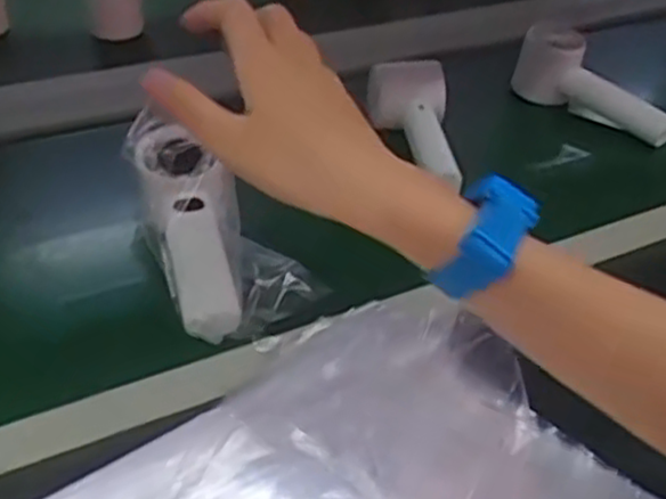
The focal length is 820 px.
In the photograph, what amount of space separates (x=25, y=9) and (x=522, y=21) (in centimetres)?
51.4

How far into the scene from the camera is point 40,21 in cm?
79.0

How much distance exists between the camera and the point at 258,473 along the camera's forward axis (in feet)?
1.246

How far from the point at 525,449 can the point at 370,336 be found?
4.04 inches

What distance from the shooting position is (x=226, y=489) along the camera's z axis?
37.0 cm

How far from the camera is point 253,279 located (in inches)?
20.01

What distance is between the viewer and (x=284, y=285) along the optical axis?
1.698ft

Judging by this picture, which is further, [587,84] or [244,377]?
[587,84]

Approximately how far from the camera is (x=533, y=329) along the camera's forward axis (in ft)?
1.174

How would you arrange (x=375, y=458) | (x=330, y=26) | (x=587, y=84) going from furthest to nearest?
(x=330, y=26) > (x=587, y=84) > (x=375, y=458)

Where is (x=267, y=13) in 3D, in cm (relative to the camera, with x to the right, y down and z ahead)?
(-3.1, -11.3, 39.4)

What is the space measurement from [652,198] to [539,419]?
1.343ft

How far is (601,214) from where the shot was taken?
804 mm

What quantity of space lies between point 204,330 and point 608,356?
22.2 cm

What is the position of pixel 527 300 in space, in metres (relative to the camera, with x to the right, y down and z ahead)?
(0.083, 0.022, 0.350)

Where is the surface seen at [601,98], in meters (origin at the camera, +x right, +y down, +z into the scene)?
(0.228, -0.128, 0.699)

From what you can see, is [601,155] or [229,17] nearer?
[229,17]

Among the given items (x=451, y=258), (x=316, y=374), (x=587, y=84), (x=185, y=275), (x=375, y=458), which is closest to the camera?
(x=451, y=258)

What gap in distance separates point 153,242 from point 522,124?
378mm

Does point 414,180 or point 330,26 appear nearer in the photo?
point 414,180

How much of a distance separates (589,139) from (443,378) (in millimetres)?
366

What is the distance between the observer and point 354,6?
91.1 cm

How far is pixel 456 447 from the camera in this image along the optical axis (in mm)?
422
